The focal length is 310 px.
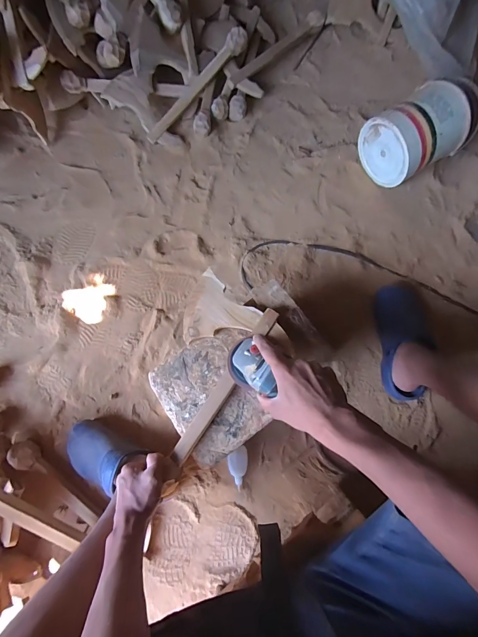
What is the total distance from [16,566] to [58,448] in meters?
0.22

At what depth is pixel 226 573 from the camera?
25.48 inches

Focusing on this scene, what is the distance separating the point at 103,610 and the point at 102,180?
36.46 inches

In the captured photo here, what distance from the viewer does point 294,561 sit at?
0.47 metres

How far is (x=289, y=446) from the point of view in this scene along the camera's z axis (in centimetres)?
71.5

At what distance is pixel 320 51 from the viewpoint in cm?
94.3

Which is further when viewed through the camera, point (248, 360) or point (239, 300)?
point (239, 300)

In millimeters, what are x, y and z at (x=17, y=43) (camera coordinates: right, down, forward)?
(-512, -634, 709)

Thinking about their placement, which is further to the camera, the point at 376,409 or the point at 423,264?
the point at 423,264

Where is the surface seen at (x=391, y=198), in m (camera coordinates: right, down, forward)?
(0.421, -0.332, 0.851)

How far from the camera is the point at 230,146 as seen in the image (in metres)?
0.89

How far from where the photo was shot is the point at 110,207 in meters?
0.85

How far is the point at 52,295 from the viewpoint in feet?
2.61

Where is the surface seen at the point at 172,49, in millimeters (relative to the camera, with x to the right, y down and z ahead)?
(-176, -714, 813)

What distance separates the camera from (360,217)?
836mm

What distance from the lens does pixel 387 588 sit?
36.2 cm

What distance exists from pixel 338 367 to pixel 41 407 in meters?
0.68

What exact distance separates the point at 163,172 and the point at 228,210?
0.22 meters

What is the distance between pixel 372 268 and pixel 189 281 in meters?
0.48

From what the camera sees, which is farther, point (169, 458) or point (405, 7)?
point (405, 7)

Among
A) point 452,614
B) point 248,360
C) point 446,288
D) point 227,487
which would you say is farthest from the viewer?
point 446,288

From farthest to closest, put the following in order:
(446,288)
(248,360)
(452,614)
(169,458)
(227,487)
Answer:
(446,288)
(227,487)
(169,458)
(248,360)
(452,614)

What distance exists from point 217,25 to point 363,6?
17.19 inches
